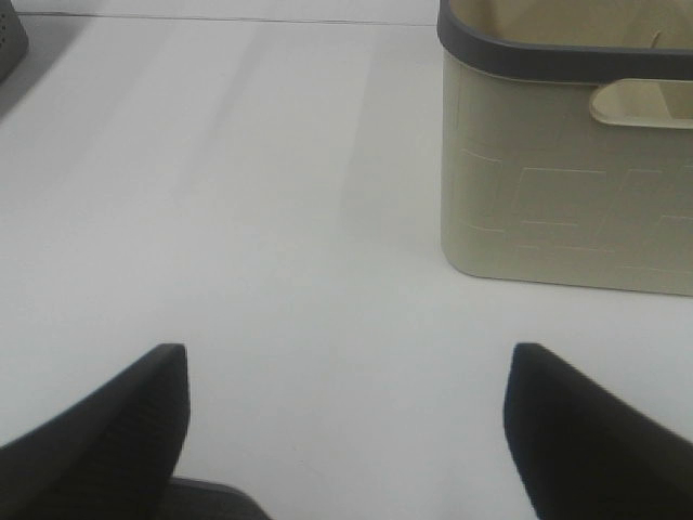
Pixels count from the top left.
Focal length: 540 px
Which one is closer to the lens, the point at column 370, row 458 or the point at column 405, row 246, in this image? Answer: the point at column 370, row 458
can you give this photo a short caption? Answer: gripper view of a mostly bare workspace
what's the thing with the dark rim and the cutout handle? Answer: it's a beige plastic bin.
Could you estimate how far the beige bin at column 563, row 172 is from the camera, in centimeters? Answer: about 32.3 centimeters
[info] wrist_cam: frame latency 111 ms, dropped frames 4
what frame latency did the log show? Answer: 111 ms
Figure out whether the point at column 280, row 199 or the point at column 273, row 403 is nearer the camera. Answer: the point at column 273, row 403
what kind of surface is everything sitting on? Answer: it's a smooth, plain white surface, like a tabletop.
